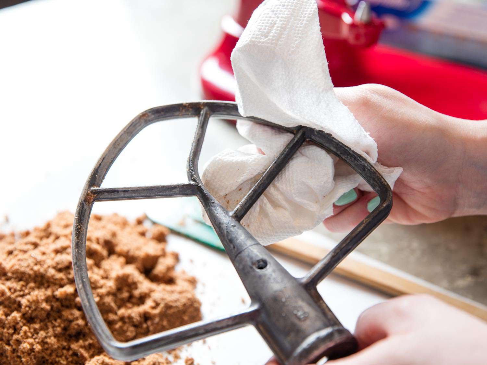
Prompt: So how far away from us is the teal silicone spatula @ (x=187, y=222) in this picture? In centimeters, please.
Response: 45.7 centimeters

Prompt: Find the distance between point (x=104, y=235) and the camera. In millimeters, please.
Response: 413 millimeters

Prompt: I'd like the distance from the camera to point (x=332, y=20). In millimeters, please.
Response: 515 millimeters

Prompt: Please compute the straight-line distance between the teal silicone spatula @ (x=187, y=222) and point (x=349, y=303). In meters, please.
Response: 0.118 meters

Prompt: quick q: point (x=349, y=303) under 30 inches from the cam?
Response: Yes

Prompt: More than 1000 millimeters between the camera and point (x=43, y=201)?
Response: No

